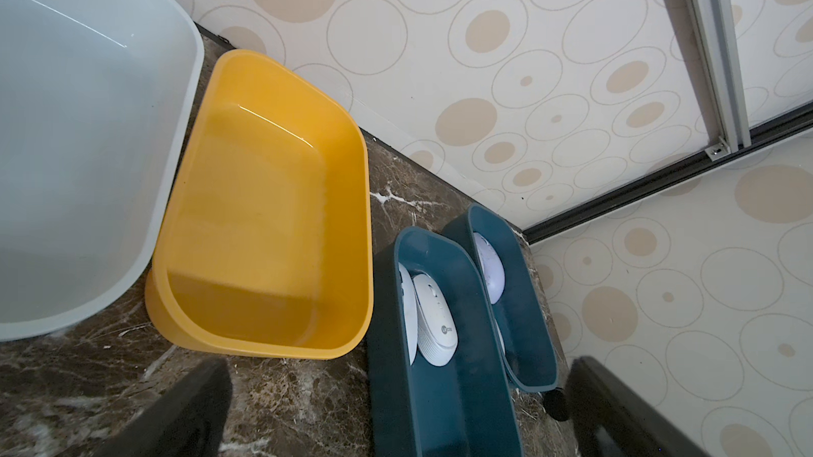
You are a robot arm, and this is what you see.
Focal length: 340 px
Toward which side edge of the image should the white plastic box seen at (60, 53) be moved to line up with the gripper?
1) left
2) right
2

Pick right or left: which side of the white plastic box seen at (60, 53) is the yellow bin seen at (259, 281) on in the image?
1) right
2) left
1

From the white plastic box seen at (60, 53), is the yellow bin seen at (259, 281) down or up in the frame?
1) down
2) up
1

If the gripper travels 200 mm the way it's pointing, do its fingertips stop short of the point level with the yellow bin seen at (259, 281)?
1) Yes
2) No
2

